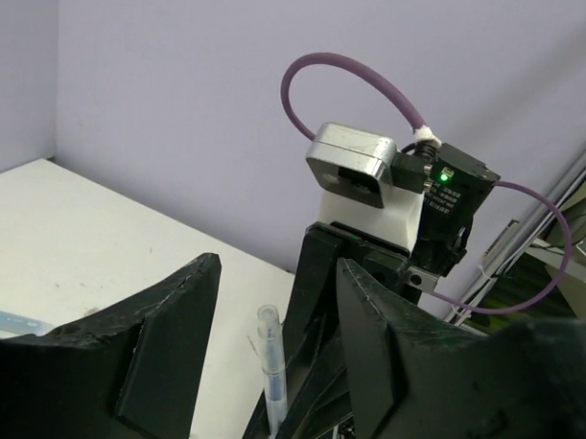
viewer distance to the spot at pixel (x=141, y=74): 75.6cm
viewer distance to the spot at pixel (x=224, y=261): 79.2cm
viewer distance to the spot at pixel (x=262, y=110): 73.3cm
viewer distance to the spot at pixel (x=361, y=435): 9.3cm
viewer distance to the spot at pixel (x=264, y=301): 73.5cm
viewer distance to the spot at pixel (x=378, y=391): 7.5cm
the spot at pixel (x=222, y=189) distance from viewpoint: 83.2cm
